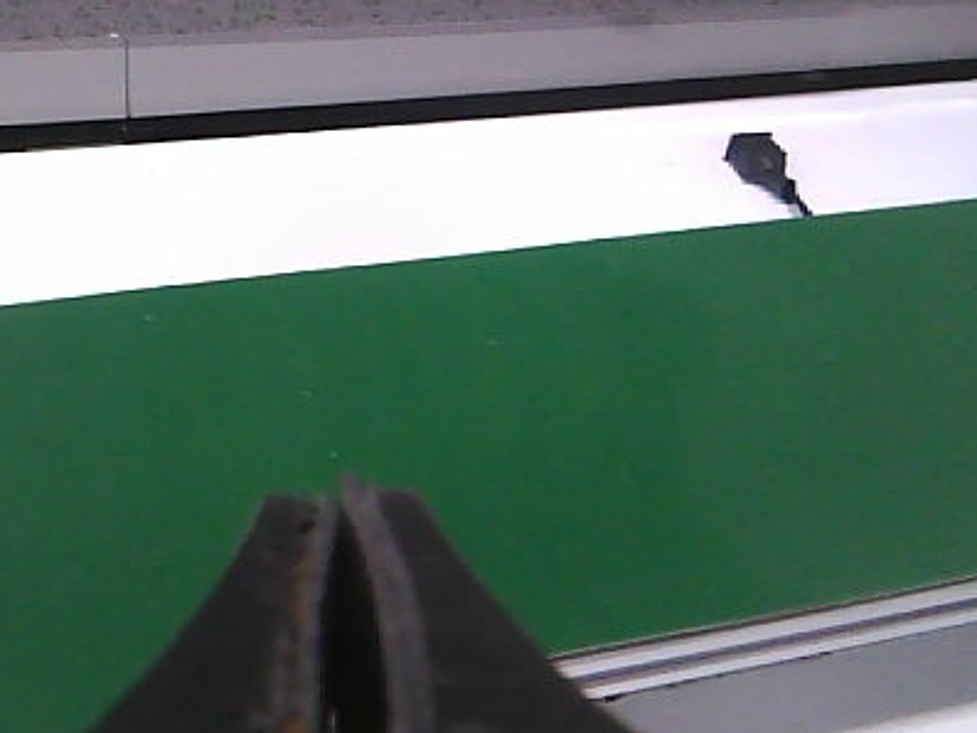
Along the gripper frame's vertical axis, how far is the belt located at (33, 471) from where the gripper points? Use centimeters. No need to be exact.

You'd move 9 cm down.

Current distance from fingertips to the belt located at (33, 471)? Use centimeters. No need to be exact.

That's about 23 cm.

